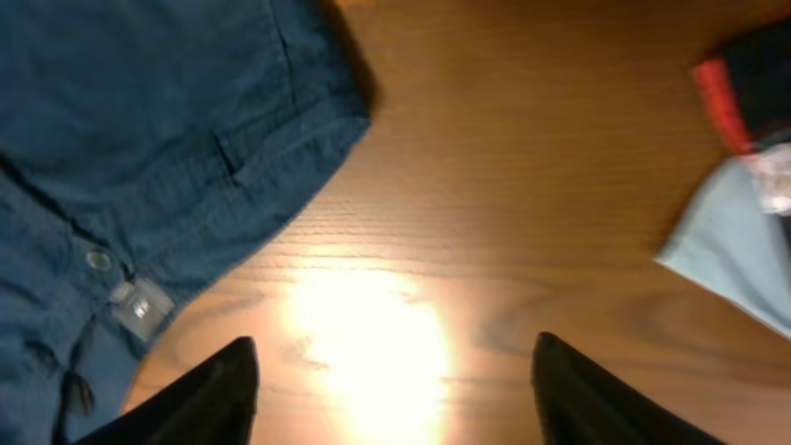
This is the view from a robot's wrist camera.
Prompt: Seen in this image, does the button at pixel column 97, row 258 lie right or left of the gripper?
Response: left

Prompt: Seen in this image, does the gripper lie right or left of the blue cloth at pixel column 186, row 116?
Response: right

Prompt: In the camera frame, which vertical direction should the end effector take to move toward the blue cloth at pixel column 186, row 116: up or down?
Response: up

Prompt: On screen, relative to the blue cloth at pixel column 186, row 116, is the button at pixel column 97, row 258 up or down?
Response: down

Prompt: fingertips past the button at pixel column 97, row 258 after moving the gripper 110 millimetres forward? Yes or no?
Response: no

